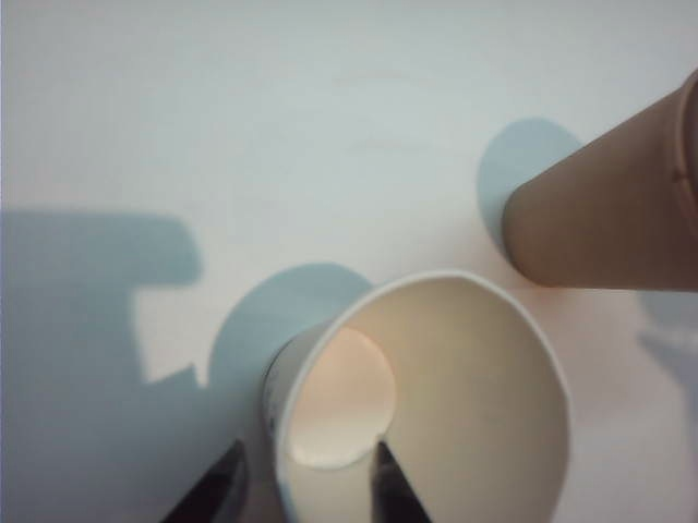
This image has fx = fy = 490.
**Does the gap between the lens and the spot at column 493, row 432 exceed 3 in? Write 1 for yes and 0 for no.**
1

**Does the gap between the lens and the spot at column 420, row 199 exceed 4.6 in? Write 1 for yes and 0 for no.**
1

**Does the gap between the lens and the spot at column 388, row 110 exceed 17 in? Write 1 for yes and 0 for no.**
0

**Does the gap between the lens and the spot at column 146, row 471 exceed 15 in? Write 1 for yes and 0 for no.**
0

**Does the gap between the lens and the spot at column 152, row 227 exceed 10 in? Write 1 for yes and 0 for no.**
0

**Does the gap between the lens and the spot at column 167, row 150 exceed 17 in? Write 1 for yes and 0 for no.**
0

